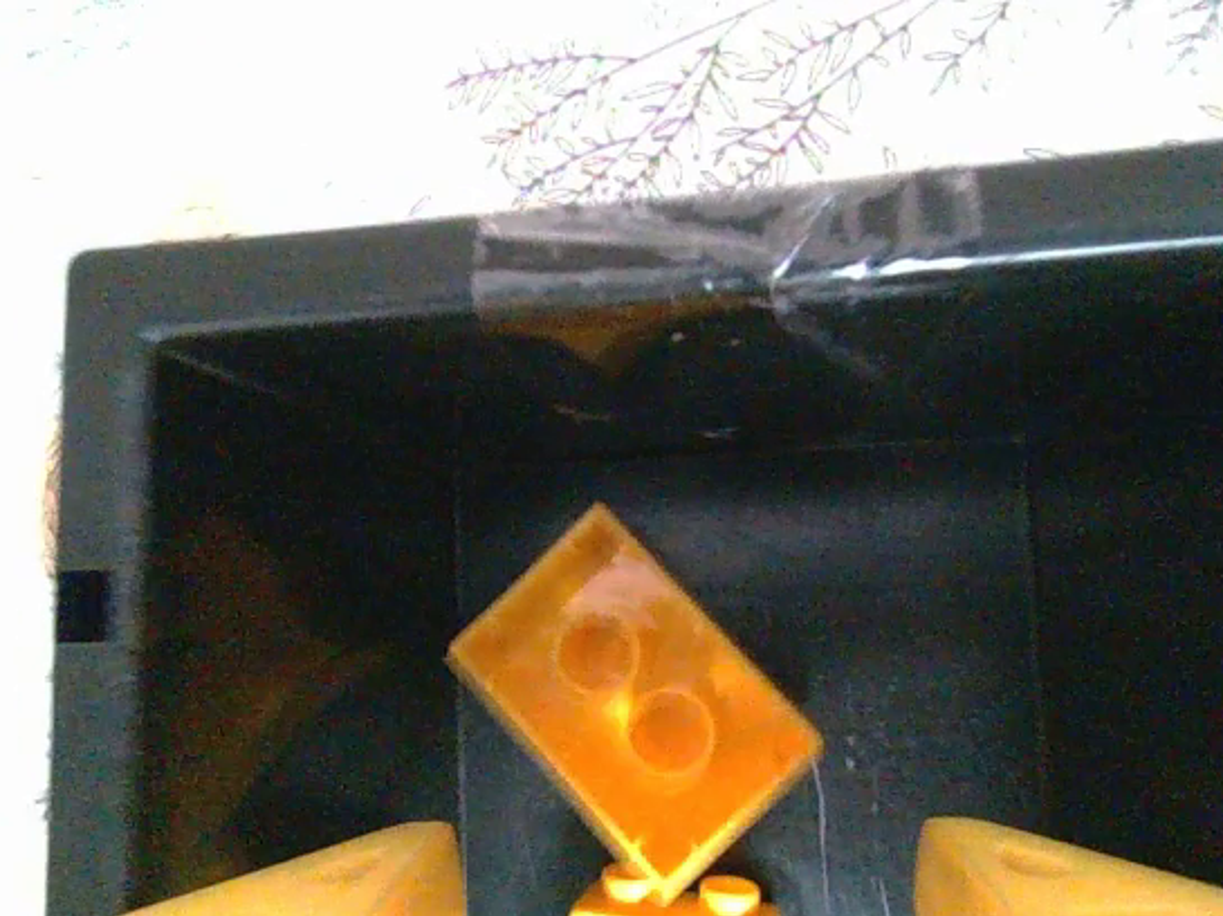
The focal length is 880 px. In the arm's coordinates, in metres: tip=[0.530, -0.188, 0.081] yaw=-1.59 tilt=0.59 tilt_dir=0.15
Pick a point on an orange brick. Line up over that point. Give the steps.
Orange brick: at (631, 724)
Spot straight below the gripper: (709, 813)
Offset right in the picture: about -0.010 m
Offset up in the picture: about 0.012 m
Picture right, in the arm's axes = (cos(yaw), sin(yaw)) = (cos(-1.59), sin(-1.59)) = (-0.019, -1.000)
Picture up, in the arm's axes = (-sin(yaw), cos(yaw)) = (1.000, -0.019)
Move = offset right * picture right + offset up * picture up = -0.010 * (-0.019, -1.000) + 0.012 * (1.000, -0.019) = (0.012, 0.010) m
Target = tip + move = (0.530, -0.188) + (0.012, 0.010) = (0.542, -0.178) m
Length of the move = sqrt(0.012^2 + 0.010^2) = 0.016 m
Lined up before the move (within 0.02 m)? 0.016 < 0.02, so yes
